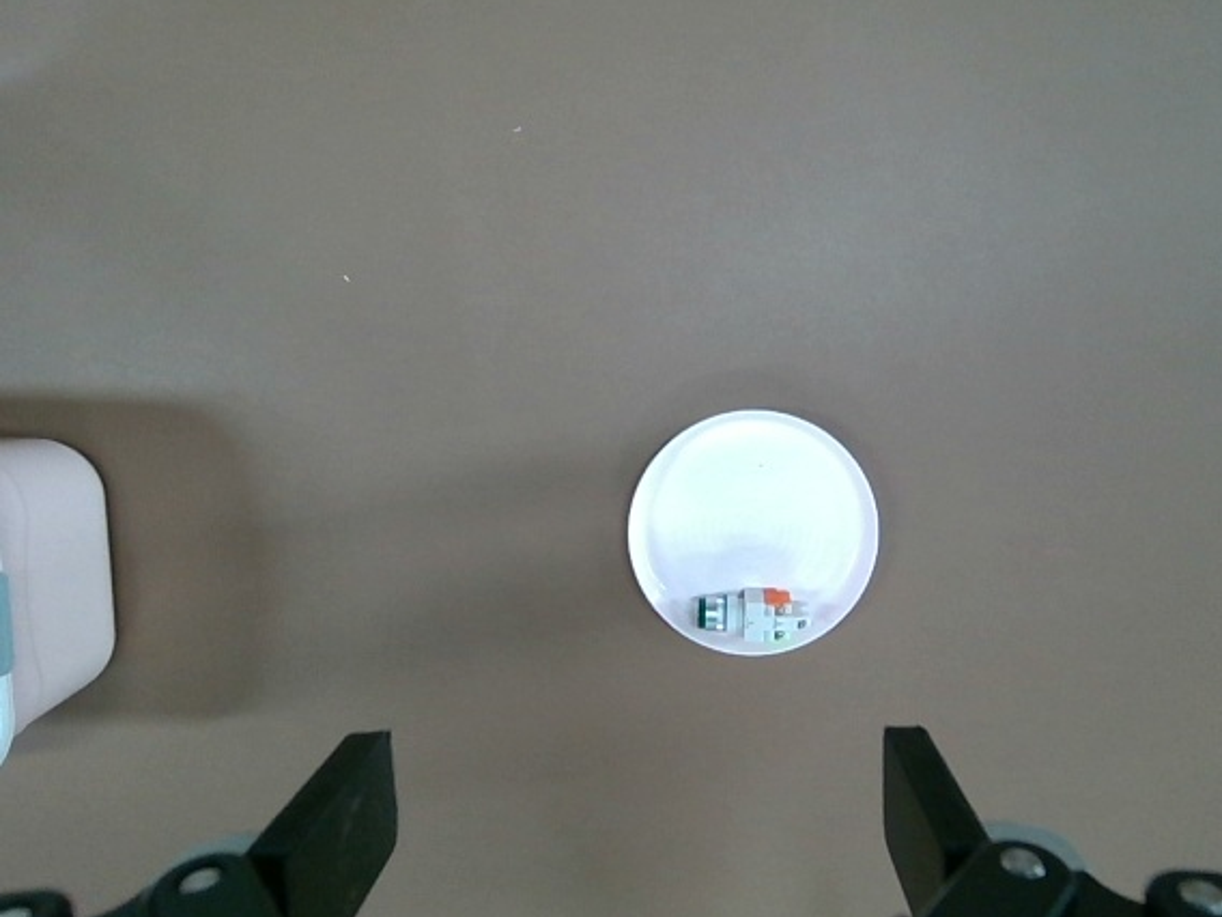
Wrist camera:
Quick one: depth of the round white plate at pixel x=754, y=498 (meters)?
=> Its depth is about 0.625 m.
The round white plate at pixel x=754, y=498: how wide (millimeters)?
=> About 184 mm across.
